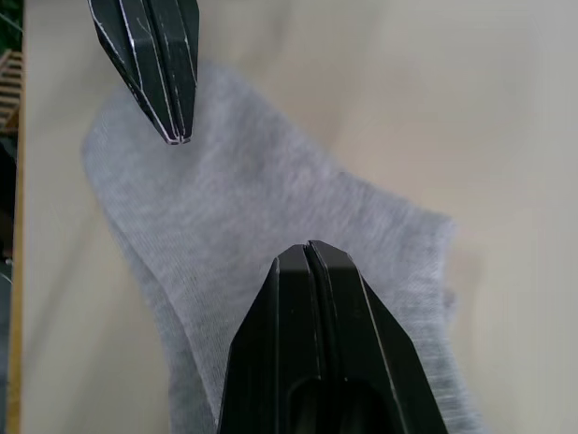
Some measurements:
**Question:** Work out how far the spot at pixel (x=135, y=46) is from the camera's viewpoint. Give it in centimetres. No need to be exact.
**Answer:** 11

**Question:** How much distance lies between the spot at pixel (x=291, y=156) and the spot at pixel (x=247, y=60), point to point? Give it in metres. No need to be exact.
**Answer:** 0.07

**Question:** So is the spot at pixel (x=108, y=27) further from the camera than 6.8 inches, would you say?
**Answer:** no

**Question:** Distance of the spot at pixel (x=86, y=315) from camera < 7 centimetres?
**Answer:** no

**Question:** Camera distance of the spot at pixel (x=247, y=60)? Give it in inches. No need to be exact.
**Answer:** 7

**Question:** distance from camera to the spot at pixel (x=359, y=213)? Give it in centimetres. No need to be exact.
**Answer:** 12

